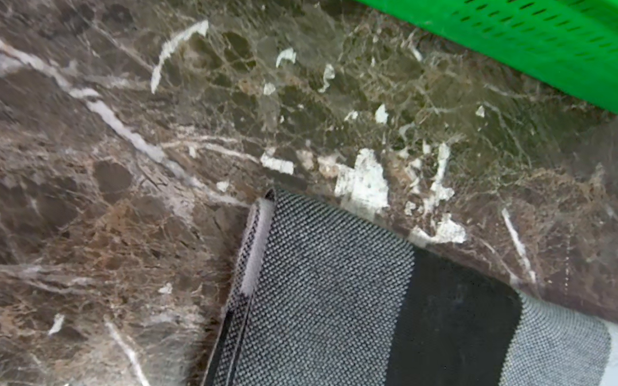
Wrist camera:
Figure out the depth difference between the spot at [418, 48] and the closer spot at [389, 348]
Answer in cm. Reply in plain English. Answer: From the viewpoint, the spot at [418, 48] is farther than the spot at [389, 348] by approximately 5.1 cm.
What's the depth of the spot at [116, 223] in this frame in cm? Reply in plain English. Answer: The estimated depth of the spot at [116, 223] from the camera is 15.5 cm.
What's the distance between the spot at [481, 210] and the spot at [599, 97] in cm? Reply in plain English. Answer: The vector from the spot at [481, 210] to the spot at [599, 97] has a length of 9.6 cm.
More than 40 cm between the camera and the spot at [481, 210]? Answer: No
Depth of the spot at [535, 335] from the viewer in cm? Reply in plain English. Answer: From the lens, the spot at [535, 335] is about 23.6 cm away.
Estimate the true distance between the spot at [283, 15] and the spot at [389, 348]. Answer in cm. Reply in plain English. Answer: The 3D distance between the spot at [283, 15] and the spot at [389, 348] comes to 16.3 cm.
